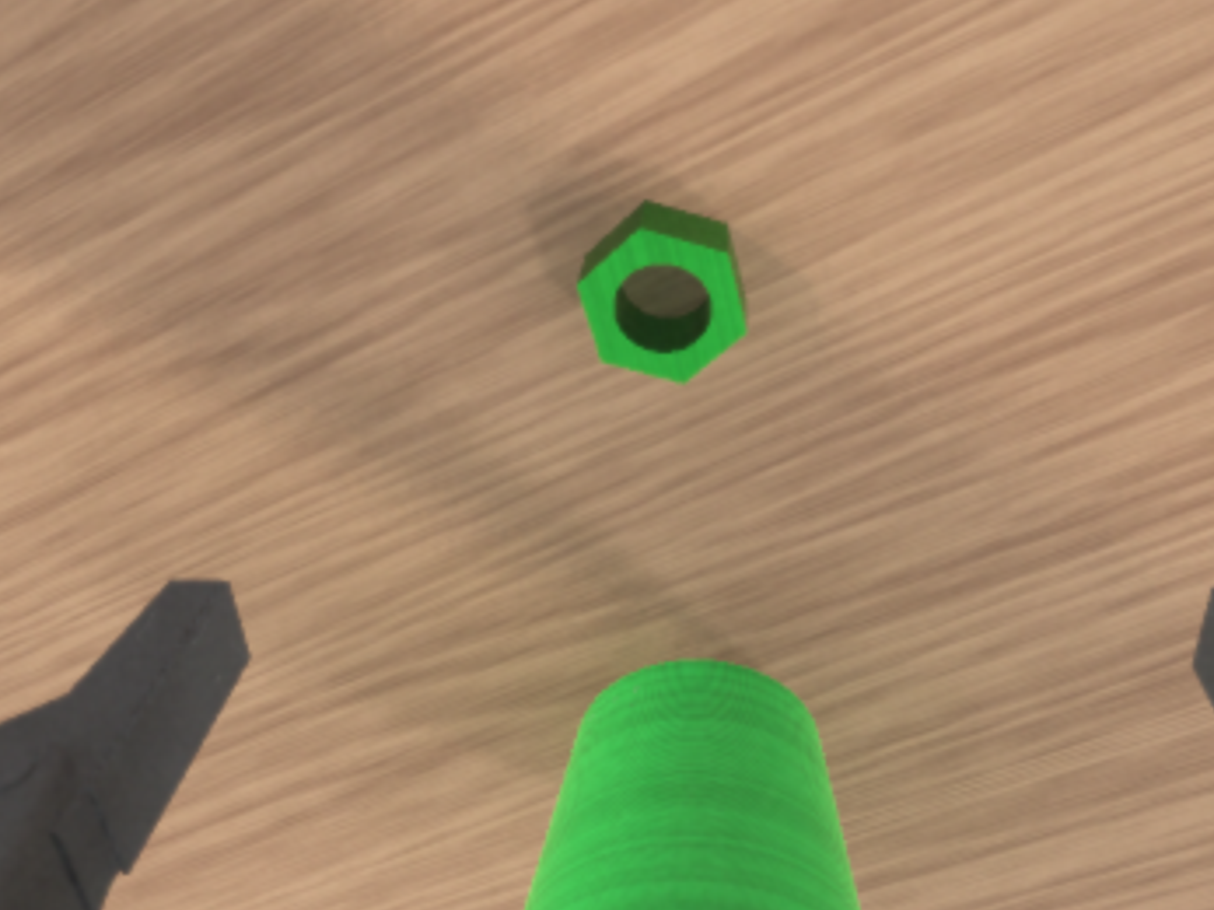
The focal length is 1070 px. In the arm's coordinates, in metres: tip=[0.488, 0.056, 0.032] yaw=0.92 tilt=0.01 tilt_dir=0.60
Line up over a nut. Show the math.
Nut: pixel (659, 334)
Where the gripper would land: (719, 295)
Gap right in the image ~ -0.011 m
Gap up in the image ~ -0.011 m
Image right, in the arm's axes = (cos(yaw), sin(yaw)) = (cos(0.92), sin(0.92)) = (0.606, 0.796)
Image up, in the arm's axes = (-sin(yaw), cos(yaw)) = (-0.796, 0.606)
Move = gap right * image right + gap up * image up = -0.011 * (0.606, 0.796) + (-0.011) * (-0.796, 0.606) = (0.002, -0.015) m
Target = tip + move = (0.488, 0.056) + (0.002, -0.015) = (0.490, 0.041) m
Length of the move = sqrt(0.002**2 + (-0.015)**2) = 0.015 m
Already lined up (within 0.02 m)? 0.015 < 0.02, so yes
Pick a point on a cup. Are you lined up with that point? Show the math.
Cup: pixel (694, 873)
Where the gripper would land: (719, 295)
Gap right in the image ~ -0.004 m
Gap up in the image ~ -0.087 m
Image right, in the arm's axes = (cos(yaw), sin(yaw)) = (cos(0.92), sin(0.92)) = (0.606, 0.796)
Image up, in the arm's axes = (-sin(yaw), cos(yaw)) = (-0.796, 0.606)
Move = gap right * image right + gap up * image up = -0.004 * (0.606, 0.796) + (-0.087) * (-0.796, 0.606) = (0.067, -0.056) m
Target = tip + move = (0.488, 0.056) + (0.067, -0.056) = (0.555, 0.000) m
Length of the move = sqrt(0.067**2 + (-0.056)**2) = 0.087 m
Lined up (within 0.02 m)? 0.087 >= 0.02, so no
